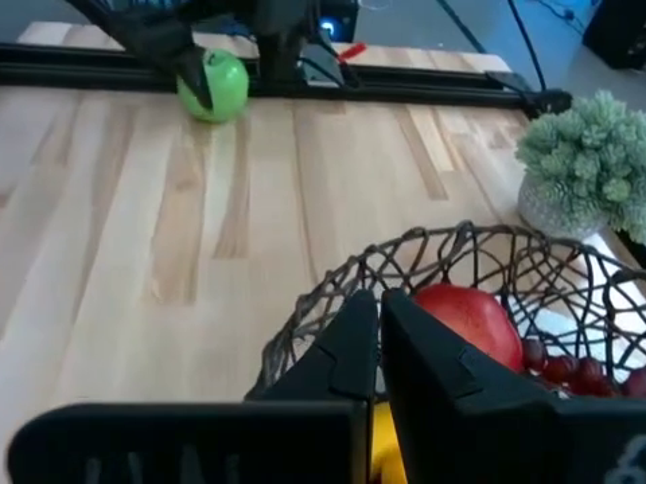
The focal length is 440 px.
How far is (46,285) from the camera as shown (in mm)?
361

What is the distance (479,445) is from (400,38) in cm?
311.4

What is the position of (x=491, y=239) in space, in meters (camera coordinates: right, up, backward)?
(0.177, 0.002, -0.447)

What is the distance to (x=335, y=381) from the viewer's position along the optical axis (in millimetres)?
63

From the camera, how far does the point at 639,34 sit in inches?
108.44

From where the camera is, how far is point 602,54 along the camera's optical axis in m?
2.996

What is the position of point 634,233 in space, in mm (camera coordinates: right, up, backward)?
(286, 8, -383)

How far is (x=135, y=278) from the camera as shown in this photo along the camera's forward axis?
0.374 meters

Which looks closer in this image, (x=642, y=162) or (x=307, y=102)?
(x=642, y=162)

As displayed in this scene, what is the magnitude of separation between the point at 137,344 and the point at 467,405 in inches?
12.81

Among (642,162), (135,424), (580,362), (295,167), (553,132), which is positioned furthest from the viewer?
(295,167)

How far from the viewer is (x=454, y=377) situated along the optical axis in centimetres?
6.2

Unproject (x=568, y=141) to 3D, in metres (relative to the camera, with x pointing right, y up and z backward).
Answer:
(0.230, 0.094, -0.394)

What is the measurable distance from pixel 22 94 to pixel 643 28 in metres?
3.529

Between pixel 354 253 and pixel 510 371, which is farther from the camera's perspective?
pixel 354 253

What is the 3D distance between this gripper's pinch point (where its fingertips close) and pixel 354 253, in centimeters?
30.9

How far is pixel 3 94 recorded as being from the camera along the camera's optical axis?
0.534 m

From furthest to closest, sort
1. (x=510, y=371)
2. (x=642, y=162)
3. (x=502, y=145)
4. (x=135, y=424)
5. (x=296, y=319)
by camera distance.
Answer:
(x=502, y=145)
(x=642, y=162)
(x=296, y=319)
(x=510, y=371)
(x=135, y=424)

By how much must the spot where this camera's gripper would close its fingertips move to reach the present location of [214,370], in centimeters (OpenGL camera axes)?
(-9.5, -7.7, -21.8)

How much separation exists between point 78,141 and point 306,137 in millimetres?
253

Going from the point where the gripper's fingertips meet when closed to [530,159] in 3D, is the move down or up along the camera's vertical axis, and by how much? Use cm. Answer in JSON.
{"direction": "up", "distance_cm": 9.9}

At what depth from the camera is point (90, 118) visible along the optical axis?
0.519 m

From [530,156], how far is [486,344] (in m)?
0.249

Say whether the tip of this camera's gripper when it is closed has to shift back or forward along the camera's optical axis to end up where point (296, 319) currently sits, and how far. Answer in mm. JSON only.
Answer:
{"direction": "forward", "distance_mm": 127}

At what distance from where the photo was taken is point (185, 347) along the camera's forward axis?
0.337m

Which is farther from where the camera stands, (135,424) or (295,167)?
(295,167)

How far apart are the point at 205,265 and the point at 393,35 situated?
2865mm
